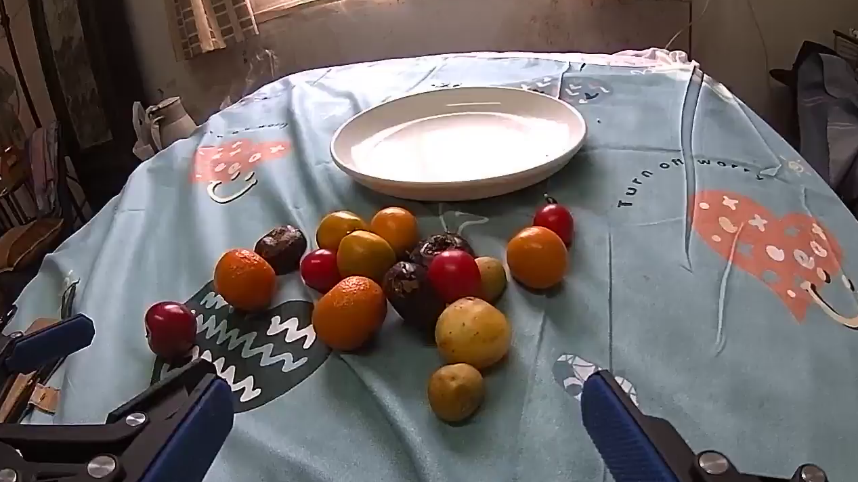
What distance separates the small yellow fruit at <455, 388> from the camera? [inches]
About 7.3 in.
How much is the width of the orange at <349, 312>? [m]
I'd put it at 0.044 m.
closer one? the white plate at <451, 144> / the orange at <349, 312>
The orange.
